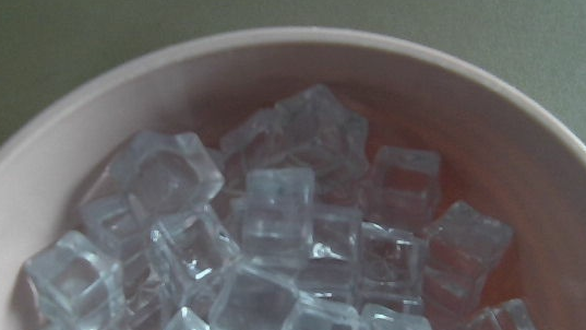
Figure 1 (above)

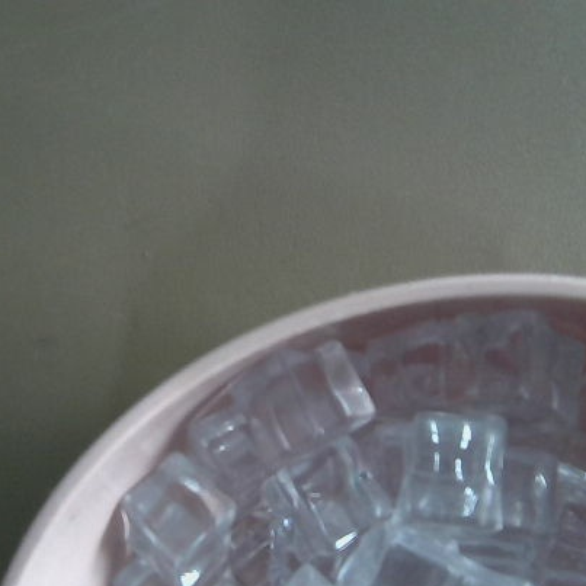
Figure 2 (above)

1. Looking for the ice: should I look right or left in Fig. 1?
Left
